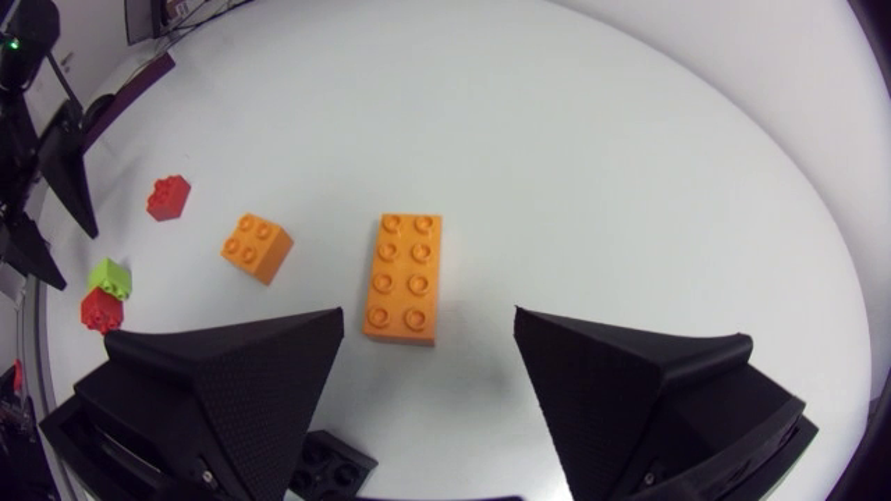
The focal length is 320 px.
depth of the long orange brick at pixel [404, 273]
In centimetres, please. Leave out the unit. 14.5
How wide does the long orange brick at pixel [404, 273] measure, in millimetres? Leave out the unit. 30
